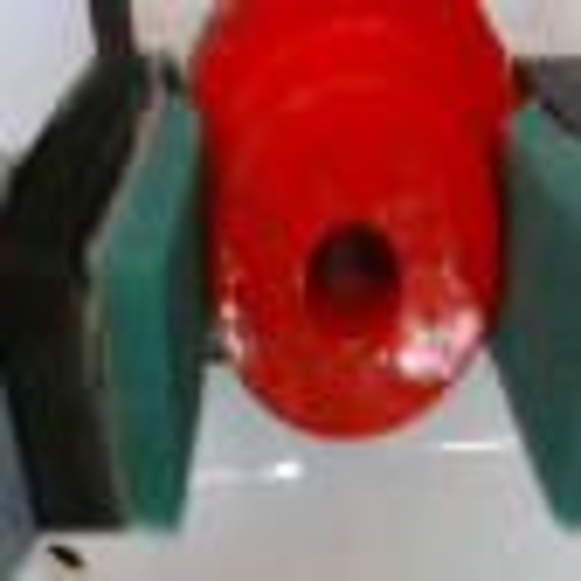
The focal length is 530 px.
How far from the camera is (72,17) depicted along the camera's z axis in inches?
10.91

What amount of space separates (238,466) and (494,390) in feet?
0.60

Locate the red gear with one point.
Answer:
(349,238)

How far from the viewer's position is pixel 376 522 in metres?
0.37

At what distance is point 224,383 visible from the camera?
1.061 feet

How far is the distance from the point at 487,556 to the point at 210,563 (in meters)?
0.23

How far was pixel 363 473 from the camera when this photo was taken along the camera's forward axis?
35.4 cm

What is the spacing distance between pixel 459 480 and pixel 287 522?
131 mm

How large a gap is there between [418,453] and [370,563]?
11.3 centimetres

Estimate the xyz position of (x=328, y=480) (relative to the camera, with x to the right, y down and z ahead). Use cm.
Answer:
(2.4, 13.2, 35.3)

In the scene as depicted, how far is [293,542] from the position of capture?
373 mm

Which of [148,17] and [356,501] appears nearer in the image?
[148,17]

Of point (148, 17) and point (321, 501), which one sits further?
point (321, 501)

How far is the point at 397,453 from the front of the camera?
0.35m

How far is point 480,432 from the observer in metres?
0.35

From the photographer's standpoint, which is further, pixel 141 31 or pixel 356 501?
pixel 356 501

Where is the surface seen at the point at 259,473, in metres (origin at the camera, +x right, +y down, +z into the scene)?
(-0.023, 0.125, 0.347)

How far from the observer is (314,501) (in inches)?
14.13
